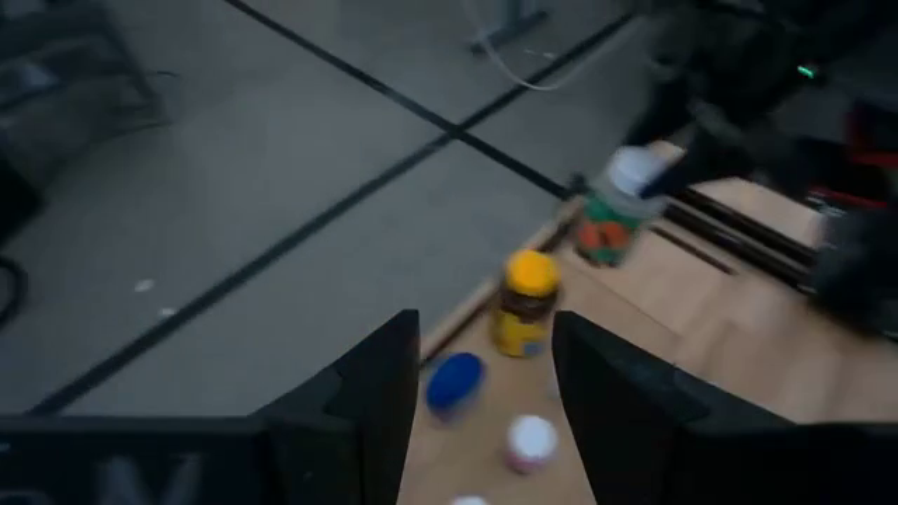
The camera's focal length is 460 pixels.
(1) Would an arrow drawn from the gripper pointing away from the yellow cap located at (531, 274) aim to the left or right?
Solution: left
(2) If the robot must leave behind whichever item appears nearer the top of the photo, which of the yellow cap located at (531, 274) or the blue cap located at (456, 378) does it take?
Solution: the blue cap
